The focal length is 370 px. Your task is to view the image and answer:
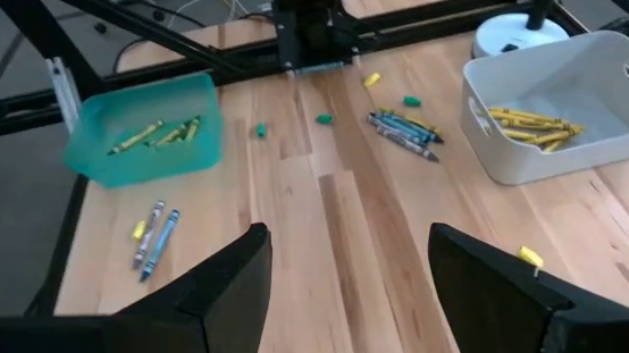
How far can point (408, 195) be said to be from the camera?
42.8 cm

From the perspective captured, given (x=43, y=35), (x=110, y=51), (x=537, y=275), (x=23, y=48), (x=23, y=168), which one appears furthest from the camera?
(x=23, y=48)

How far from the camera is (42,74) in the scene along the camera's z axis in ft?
7.355

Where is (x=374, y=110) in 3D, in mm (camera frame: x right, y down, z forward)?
(84, -93, 516)

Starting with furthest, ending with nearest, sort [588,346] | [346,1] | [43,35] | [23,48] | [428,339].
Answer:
1. [23,48]
2. [346,1]
3. [43,35]
4. [428,339]
5. [588,346]

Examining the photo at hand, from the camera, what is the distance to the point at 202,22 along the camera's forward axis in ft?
7.692

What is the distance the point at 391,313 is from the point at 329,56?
394 millimetres

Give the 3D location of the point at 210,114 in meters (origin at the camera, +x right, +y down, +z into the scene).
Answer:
(-0.136, -0.082, 0.484)

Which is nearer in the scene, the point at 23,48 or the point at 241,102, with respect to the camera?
the point at 241,102

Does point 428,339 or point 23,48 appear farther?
point 23,48

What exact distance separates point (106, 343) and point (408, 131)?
0.468m

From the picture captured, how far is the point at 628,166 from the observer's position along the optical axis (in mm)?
407

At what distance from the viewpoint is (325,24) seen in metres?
0.546

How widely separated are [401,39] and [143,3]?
2.483 meters

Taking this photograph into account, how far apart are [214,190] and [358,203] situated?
18.6 centimetres

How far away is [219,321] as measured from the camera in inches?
2.47

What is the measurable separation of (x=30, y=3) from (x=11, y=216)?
1612mm

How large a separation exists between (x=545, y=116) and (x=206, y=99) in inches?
18.02

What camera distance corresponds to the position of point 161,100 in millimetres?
540

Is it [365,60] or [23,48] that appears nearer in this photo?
[365,60]

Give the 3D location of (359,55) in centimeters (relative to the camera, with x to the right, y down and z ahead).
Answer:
(7.2, -19.4, 58.5)

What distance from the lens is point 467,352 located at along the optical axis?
0.084 meters

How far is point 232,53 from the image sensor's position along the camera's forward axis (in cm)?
61.2
